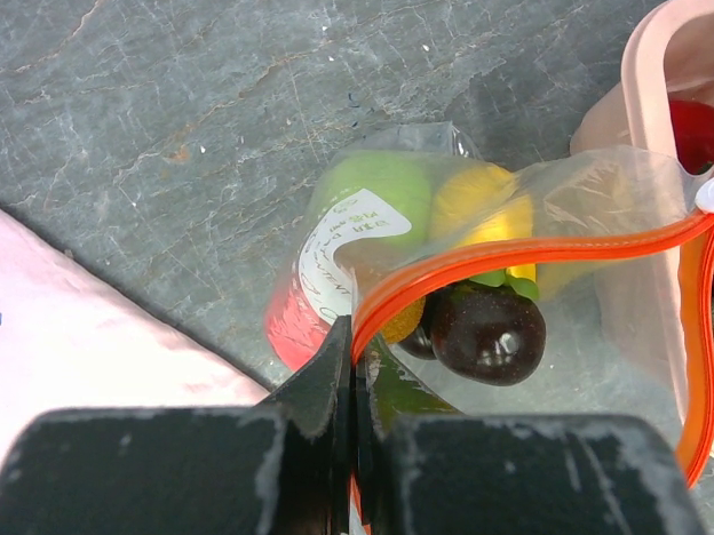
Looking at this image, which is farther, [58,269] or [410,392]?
[58,269]

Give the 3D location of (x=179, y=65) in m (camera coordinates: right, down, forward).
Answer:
(-0.141, -0.160, 0.352)

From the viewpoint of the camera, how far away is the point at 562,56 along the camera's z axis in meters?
0.327

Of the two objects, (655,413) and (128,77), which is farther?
(128,77)

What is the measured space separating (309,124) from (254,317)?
158 mm

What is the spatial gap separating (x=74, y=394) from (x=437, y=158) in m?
0.328

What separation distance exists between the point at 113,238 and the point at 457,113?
291 mm

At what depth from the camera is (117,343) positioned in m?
0.341

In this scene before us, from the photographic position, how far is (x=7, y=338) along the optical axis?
0.341 m

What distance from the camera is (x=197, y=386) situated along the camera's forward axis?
34.3cm

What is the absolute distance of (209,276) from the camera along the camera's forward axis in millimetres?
359

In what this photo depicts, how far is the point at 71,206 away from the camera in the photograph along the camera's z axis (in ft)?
1.202

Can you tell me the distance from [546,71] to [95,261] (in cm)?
38.5

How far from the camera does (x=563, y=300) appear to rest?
1.103ft

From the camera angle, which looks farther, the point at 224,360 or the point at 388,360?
the point at 224,360

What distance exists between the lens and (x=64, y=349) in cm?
34.0

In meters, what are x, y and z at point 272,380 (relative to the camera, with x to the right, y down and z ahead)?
(-0.067, 0.091, 0.359)

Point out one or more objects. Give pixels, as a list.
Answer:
- red-orange zipper strip (538, 250)
